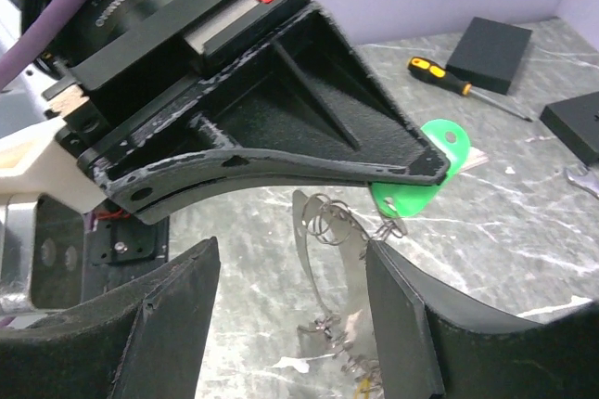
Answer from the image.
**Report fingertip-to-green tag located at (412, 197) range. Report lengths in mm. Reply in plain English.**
The green tag located at (412, 197) lies roughly 50 mm from the fingertips.

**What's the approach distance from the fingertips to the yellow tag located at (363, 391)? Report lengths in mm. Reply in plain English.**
The fingertips would draw level with the yellow tag located at (363, 391) after a forward move of 20 mm.

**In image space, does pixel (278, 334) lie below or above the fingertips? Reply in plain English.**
Pixel (278, 334) appears below the fingertips in the shot.

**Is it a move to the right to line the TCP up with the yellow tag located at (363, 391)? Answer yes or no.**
Yes

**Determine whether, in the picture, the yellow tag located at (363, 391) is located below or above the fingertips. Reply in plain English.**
In the picture, the yellow tag located at (363, 391) is below the fingertips.

